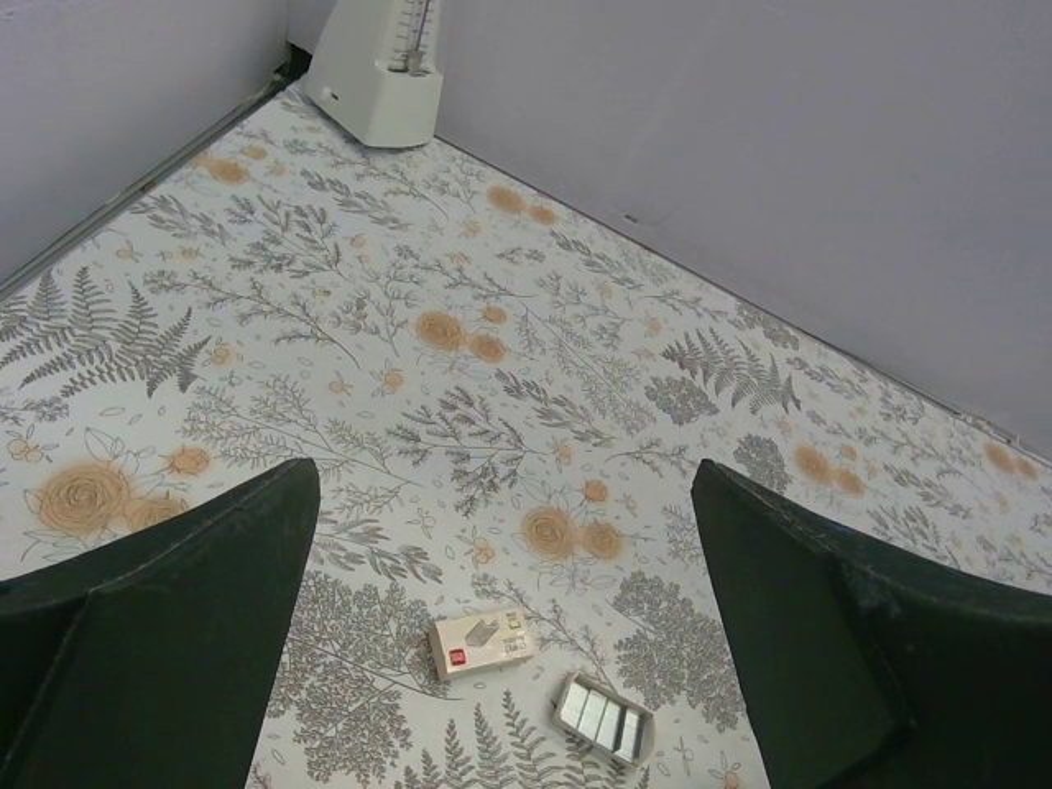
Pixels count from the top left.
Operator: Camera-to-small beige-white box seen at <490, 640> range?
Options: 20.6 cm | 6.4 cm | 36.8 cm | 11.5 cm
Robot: 36.8 cm
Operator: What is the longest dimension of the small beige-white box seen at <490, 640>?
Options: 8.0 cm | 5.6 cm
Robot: 5.6 cm
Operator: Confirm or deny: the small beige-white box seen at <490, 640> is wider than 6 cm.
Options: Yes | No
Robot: No
